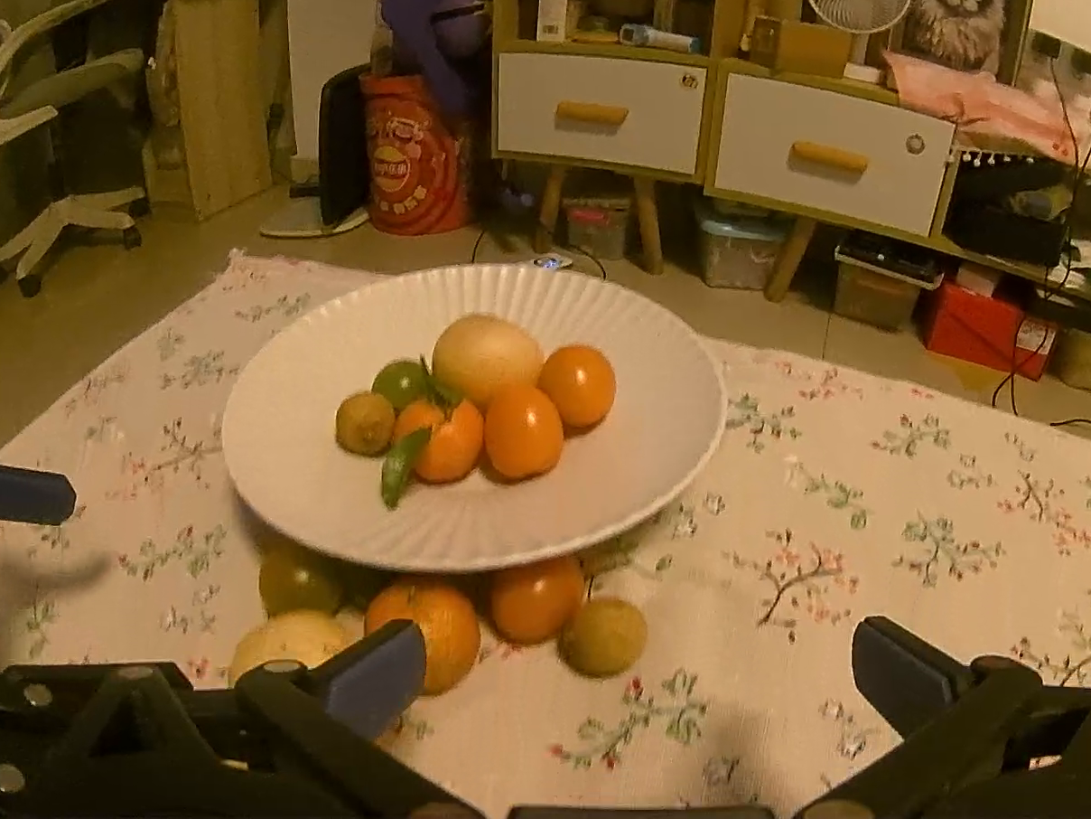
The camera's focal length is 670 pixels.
Prompt: If objects are stored in an array ordered by image column, with index 0 at the left, which gets the last index: the green-brown fruit located at (296,578) or the small brown fruit located at (604,637)?
A: the small brown fruit
B: the green-brown fruit
Response: A

Prompt: If this photo were rotated 90 degrees counterclockwise, would the green-brown fruit located at (296,578) end up below or above the small brown fruit located at (604,637)?
A: below
B: above
Response: A

Prompt: Should the camera swing left or right to carry the white fluted plate located at (282,444) away from the centre of the view?
A: left
B: right
Response: B

